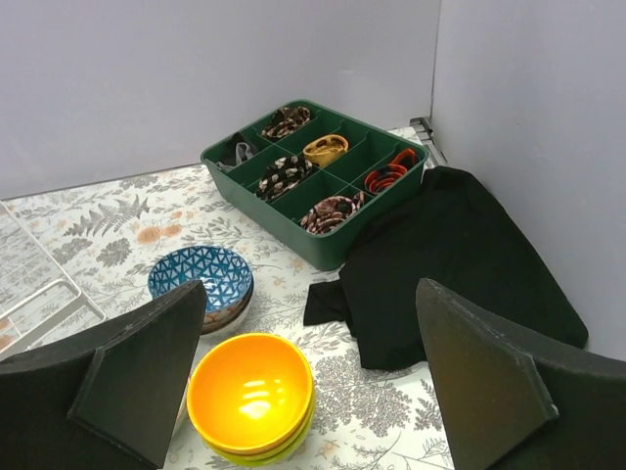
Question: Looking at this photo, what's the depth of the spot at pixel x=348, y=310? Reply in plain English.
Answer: Looking through the camera, the spot at pixel x=348, y=310 is about 47.1 centimetres away.

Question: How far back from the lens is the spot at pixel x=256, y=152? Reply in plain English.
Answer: The distance between the lens and the spot at pixel x=256, y=152 is 65.7 centimetres.

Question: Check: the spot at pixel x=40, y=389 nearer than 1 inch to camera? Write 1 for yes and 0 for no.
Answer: 0

